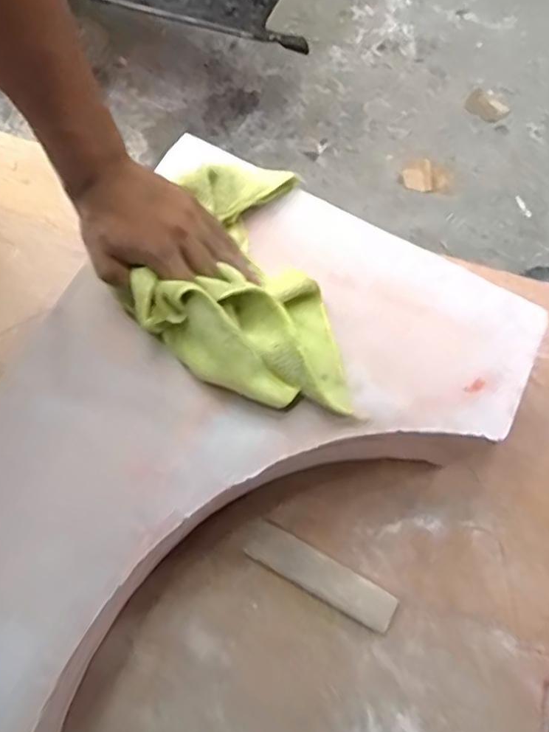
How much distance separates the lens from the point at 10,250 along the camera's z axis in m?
0.677

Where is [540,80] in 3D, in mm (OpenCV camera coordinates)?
(543, -583, 1197)

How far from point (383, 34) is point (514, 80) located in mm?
285

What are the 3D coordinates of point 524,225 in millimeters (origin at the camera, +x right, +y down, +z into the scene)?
(456, -257, 1070)

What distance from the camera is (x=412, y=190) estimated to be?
1090 millimetres

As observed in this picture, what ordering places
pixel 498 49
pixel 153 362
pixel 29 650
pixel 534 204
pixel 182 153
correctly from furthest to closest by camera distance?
pixel 498 49 → pixel 534 204 → pixel 182 153 → pixel 153 362 → pixel 29 650

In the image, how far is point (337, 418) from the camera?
0.487 metres

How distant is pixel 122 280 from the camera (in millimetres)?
463

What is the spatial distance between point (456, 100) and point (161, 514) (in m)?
1.063

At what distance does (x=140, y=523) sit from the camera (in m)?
0.444

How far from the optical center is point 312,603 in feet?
1.853

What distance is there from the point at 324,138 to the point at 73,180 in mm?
761

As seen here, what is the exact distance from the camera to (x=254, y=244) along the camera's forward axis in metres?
0.536

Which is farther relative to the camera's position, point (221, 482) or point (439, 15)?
point (439, 15)

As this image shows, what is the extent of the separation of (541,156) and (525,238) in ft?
0.711

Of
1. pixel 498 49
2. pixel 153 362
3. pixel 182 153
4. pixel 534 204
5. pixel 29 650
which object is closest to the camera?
pixel 29 650

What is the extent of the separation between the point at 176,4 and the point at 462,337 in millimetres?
687

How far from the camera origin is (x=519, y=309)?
534 millimetres

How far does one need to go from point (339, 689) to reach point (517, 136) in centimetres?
104.6

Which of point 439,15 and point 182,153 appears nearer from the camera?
point 182,153

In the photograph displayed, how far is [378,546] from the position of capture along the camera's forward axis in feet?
1.936

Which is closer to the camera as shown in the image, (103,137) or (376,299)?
(103,137)

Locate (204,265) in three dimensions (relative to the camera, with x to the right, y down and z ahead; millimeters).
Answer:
(-57, -83, 482)
